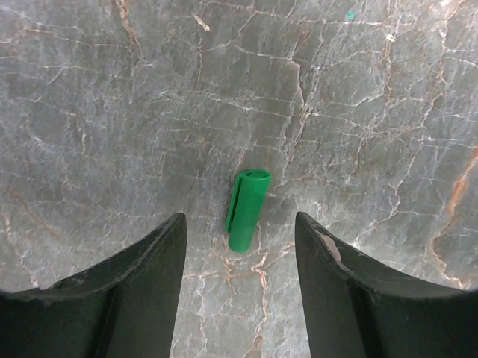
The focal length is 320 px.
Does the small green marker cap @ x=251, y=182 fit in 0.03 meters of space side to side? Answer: Yes
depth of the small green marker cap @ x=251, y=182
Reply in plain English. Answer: The range from the camera to the small green marker cap @ x=251, y=182 is 13.9 centimeters.
